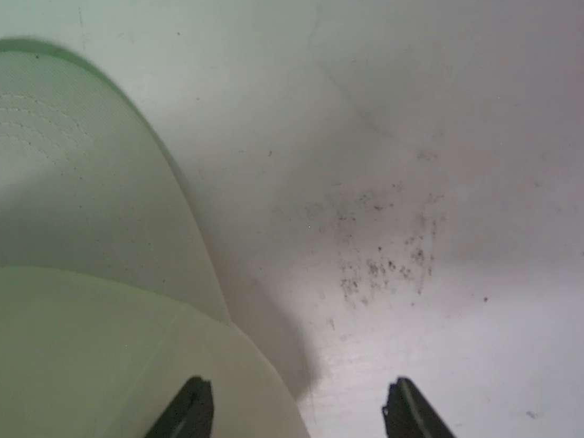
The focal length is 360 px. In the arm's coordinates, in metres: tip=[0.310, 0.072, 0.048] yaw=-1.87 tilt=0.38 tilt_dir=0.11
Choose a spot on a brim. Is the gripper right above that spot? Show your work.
Brim: pixel (9, 166)
Going straight down, the gripper lands at: (312, 319)
Gap right in the image ≈ -0.132 m
Gap up in the image ≈ 0.054 m
Image right, in the arm's axes = (cos(yaw), sin(yaw)) = (cos(-1.87), sin(-1.87)) = (-0.295, -0.956)
Image up, in the arm's axes = (-sin(yaw), cos(yaw)) = (0.956, -0.295)
Move = gap right × image right + gap up × image up = -0.132 × (-0.295, -0.956) + 0.054 × (0.956, -0.295) = (0.091, 0.110) m
Target = tip + move = (0.310, 0.072) + (0.091, 0.110) = (0.401, 0.182) m
Distance to move = √(0.091² + 0.110²) = 0.143 m
Lined up (within 0.02 m)? 0.143 ≥ 0.02, so no
